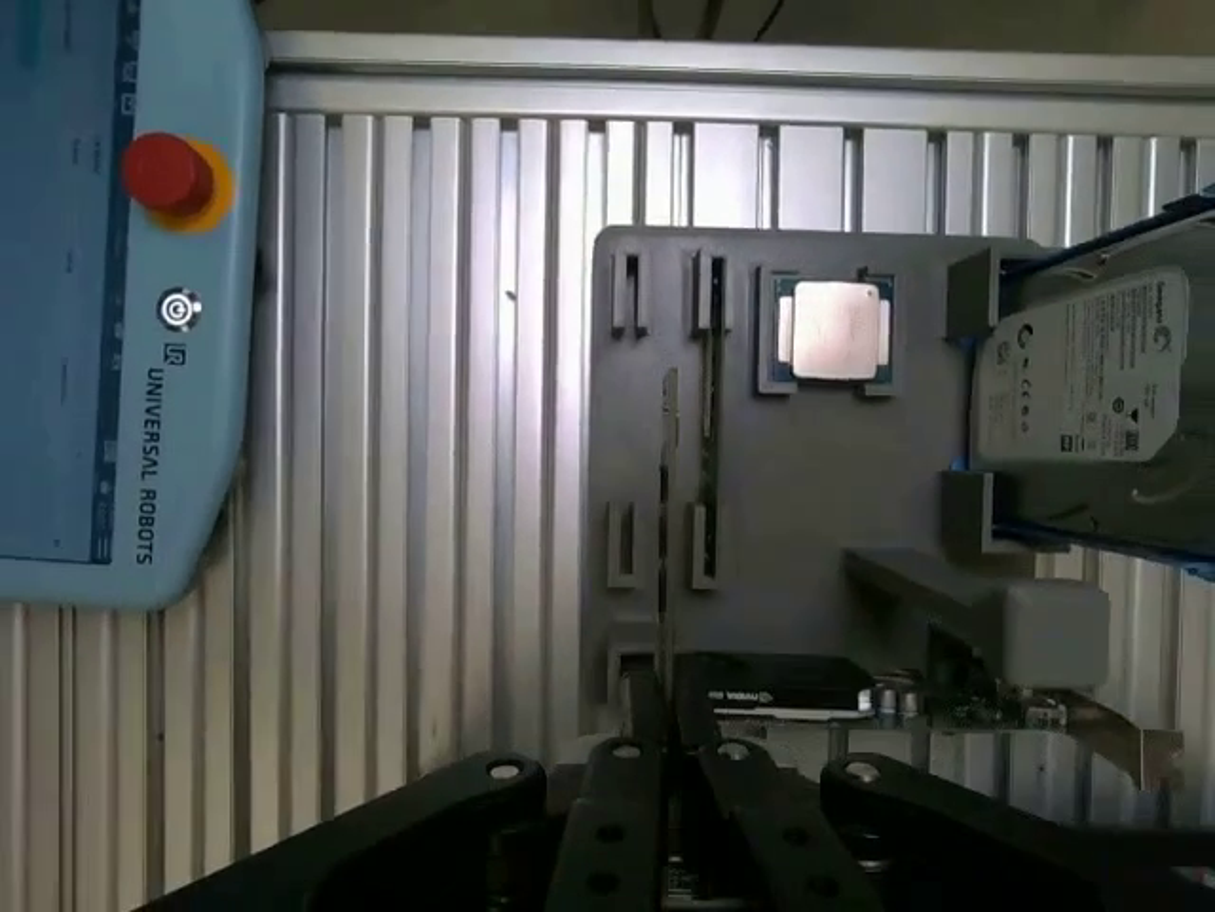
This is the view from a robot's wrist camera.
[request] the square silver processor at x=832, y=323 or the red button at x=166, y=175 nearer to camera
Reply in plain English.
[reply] The red button, it seems.
